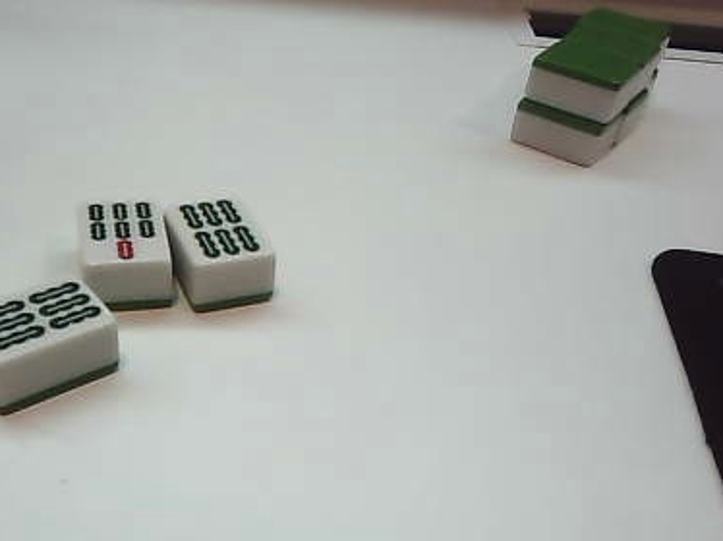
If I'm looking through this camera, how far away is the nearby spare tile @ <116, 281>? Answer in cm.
31.9
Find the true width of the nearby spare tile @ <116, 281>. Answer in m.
0.033
